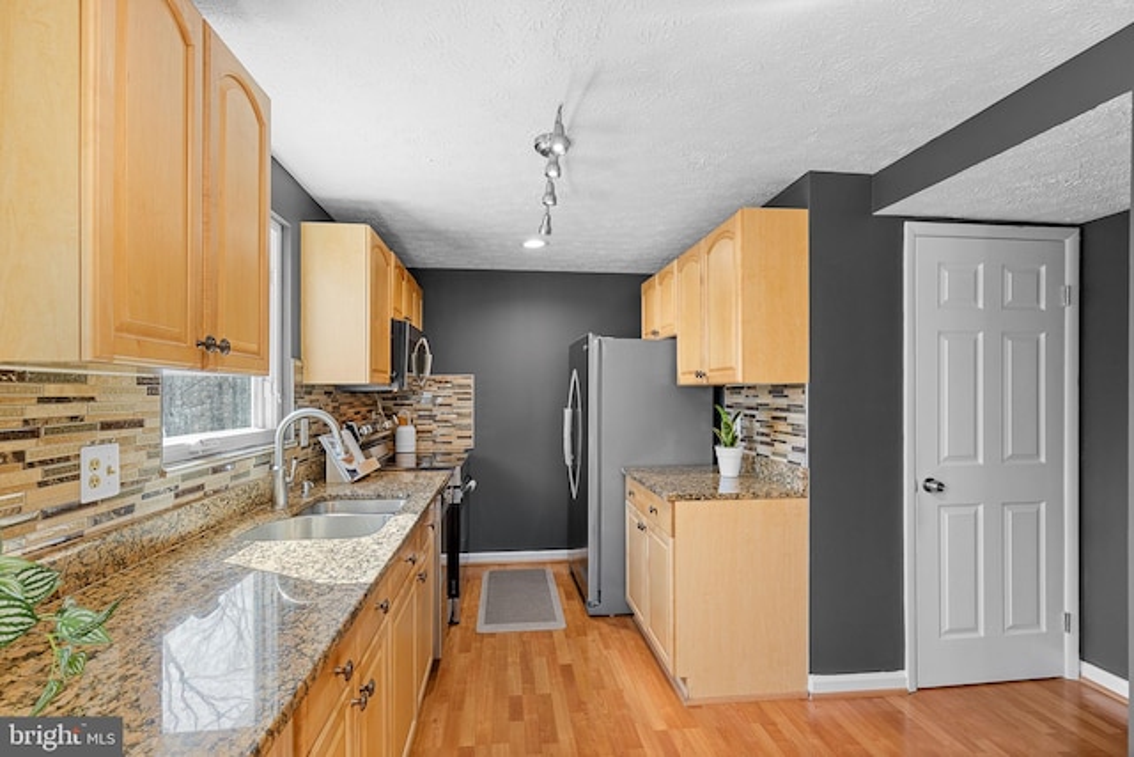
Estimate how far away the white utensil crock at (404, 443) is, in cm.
437.1
